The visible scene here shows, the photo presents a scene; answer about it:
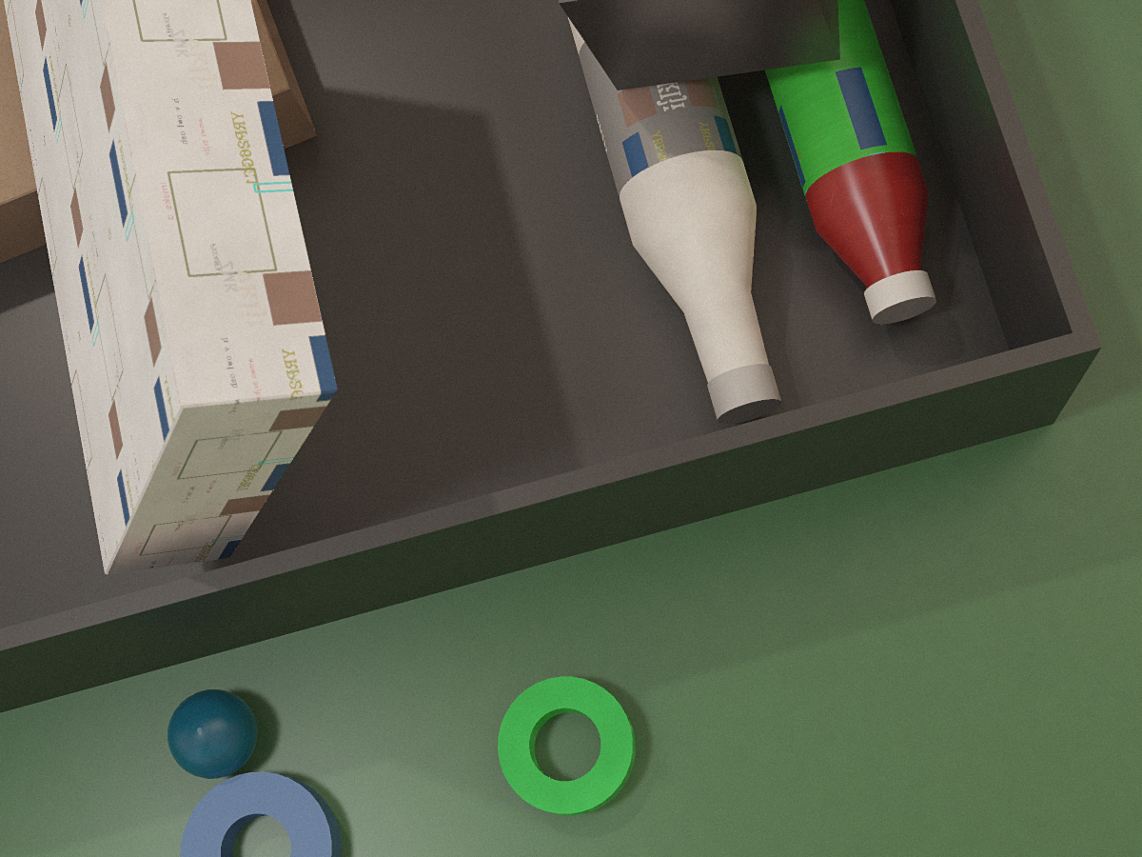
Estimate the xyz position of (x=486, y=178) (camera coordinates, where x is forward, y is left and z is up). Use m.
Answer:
(0.877, 0.041, 0.123)

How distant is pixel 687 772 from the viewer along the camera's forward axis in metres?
0.798

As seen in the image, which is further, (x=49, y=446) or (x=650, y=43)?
(x=49, y=446)

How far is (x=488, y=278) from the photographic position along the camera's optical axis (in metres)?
0.864

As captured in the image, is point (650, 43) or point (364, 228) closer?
point (650, 43)

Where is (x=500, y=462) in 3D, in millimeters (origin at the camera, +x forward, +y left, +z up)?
(840, 33, -16)

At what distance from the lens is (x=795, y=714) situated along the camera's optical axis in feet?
2.625

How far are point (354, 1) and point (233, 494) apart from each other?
32.6cm

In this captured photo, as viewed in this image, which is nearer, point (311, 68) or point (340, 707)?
point (340, 707)

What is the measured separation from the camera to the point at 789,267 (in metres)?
0.850

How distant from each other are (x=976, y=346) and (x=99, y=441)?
39.8cm

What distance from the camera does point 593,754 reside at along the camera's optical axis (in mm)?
805

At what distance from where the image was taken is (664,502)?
2.528 ft

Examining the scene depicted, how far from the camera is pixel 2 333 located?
882mm

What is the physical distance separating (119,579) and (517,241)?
0.249 metres

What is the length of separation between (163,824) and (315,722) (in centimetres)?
8.3

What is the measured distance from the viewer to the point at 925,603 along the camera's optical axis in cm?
80.7
